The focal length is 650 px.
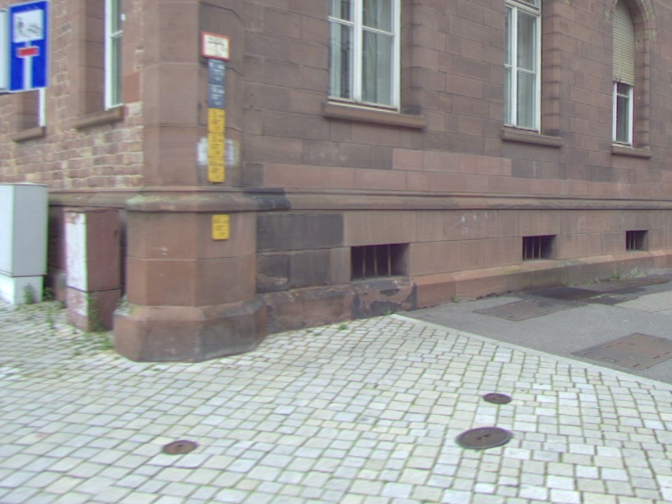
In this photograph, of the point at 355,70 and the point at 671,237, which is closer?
the point at 355,70

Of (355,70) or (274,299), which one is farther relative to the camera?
(355,70)

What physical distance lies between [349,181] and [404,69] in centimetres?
172

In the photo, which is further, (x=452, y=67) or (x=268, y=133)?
(x=452, y=67)

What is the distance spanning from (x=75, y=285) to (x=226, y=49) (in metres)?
2.84

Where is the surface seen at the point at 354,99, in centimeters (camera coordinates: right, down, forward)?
(23, -172, 749)

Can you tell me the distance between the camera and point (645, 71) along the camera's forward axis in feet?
37.6

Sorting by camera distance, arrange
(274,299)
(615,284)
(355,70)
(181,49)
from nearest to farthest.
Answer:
(181,49), (274,299), (355,70), (615,284)

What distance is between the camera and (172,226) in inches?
217

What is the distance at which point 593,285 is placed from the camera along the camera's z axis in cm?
947

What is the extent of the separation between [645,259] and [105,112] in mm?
9074

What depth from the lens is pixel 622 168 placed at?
429 inches

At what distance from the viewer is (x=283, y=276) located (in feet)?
21.4

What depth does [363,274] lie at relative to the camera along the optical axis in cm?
745

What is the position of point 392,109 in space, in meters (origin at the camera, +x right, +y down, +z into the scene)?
(0.69, -1.68, 7.81)

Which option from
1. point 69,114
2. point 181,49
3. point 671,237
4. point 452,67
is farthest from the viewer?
point 671,237

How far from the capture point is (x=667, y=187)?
1210 centimetres

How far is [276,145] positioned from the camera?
21.3 ft

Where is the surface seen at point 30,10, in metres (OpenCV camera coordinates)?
(-2.20, -1.70, 4.96)

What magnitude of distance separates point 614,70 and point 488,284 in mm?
5480

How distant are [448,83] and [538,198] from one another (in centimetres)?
236

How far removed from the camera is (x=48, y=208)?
9041mm

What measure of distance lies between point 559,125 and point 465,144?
7.59 feet
